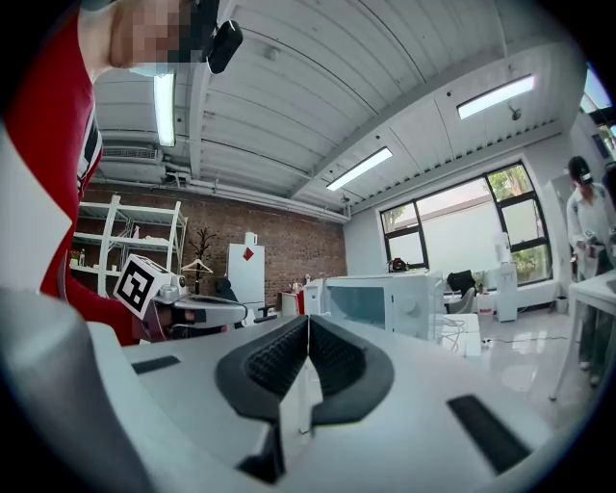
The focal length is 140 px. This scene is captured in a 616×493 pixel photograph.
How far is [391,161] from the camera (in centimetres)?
221.5

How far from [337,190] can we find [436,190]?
2239 mm

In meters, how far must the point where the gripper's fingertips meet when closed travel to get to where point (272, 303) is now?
2.885

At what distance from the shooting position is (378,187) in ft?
9.980

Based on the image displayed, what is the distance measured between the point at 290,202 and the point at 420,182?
279.1cm

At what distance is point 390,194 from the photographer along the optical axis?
10.033 ft

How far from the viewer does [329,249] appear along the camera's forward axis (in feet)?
12.544

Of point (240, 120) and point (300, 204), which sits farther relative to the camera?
point (300, 204)

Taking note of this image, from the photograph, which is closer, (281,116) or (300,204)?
(281,116)

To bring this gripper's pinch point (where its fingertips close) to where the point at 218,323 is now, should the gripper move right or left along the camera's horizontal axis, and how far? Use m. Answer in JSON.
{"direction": "left", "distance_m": 0.116}

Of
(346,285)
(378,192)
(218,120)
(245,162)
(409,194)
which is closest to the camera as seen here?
(346,285)

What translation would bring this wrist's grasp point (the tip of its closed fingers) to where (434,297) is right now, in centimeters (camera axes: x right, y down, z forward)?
(35.4, 9.5, 20.5)

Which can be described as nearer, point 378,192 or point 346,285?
point 346,285

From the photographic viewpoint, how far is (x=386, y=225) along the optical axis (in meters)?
3.476

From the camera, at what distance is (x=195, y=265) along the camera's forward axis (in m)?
1.753

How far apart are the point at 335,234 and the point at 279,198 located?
195.7cm

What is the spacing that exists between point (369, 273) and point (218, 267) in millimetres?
3338

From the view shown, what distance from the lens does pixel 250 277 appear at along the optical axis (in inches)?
77.80

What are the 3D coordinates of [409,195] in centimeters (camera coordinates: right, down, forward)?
(228.8, -106.3, 281.2)

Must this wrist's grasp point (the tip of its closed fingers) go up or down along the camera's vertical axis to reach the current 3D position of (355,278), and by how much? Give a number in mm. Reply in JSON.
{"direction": "down", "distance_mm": 70}

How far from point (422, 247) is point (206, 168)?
453.6 cm

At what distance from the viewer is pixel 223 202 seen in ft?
8.129

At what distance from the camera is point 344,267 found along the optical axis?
4.029 meters

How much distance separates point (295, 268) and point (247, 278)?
4.369 feet

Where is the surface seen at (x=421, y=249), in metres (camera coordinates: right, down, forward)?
(2.487, 0.150, 2.734)

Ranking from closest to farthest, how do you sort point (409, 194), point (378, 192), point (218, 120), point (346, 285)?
point (346, 285) < point (218, 120) < point (409, 194) < point (378, 192)

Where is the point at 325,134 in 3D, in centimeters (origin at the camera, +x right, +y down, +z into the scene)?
(24.8, -151.5, 174.6)
